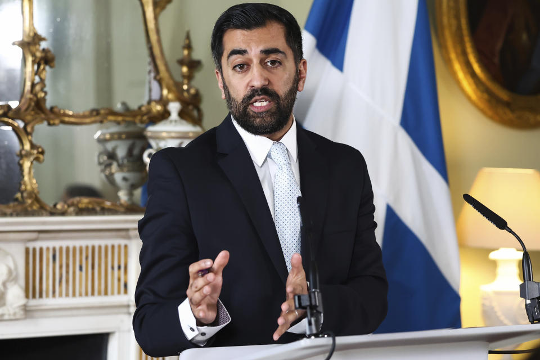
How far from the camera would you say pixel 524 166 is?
6.33 metres

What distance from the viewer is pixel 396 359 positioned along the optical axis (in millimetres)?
2012

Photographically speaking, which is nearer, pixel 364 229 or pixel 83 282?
pixel 364 229

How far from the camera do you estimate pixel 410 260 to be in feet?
15.0

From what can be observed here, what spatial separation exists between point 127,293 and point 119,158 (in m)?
0.52

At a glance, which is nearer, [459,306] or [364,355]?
[364,355]

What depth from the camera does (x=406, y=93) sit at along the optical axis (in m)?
4.71

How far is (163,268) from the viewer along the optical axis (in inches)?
111

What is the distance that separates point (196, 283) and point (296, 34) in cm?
124

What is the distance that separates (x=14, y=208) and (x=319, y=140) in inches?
57.5

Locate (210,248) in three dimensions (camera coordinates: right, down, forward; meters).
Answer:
(-0.14, 0.16, 2.97)

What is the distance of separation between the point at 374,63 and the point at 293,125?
1.27 meters

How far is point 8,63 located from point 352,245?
1.90 metres

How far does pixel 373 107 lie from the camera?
463cm

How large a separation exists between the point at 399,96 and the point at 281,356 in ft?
9.92

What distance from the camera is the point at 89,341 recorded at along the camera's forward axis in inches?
192

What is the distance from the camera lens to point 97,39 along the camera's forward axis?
4875mm

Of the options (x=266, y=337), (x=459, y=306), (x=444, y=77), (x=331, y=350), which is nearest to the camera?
(x=331, y=350)

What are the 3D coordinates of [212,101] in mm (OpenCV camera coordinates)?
(-245, -333, 5355)

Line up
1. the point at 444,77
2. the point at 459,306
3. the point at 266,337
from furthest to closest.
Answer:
the point at 444,77
the point at 459,306
the point at 266,337

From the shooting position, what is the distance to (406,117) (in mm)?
4691

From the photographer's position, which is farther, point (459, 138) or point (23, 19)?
point (459, 138)

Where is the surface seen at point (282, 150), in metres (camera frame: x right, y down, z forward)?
(0.03, -0.08, 3.29)
